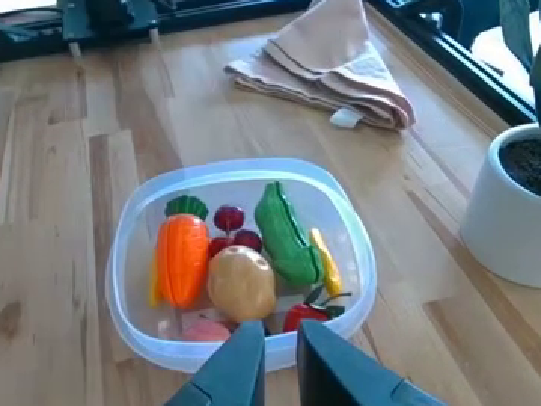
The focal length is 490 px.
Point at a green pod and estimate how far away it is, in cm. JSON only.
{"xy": [285, 231], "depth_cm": 35.5}
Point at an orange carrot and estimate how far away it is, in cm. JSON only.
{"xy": [183, 261], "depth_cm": 35.3}
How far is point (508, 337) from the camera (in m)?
0.333
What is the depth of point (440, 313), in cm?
35.1
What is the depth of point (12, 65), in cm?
67.4
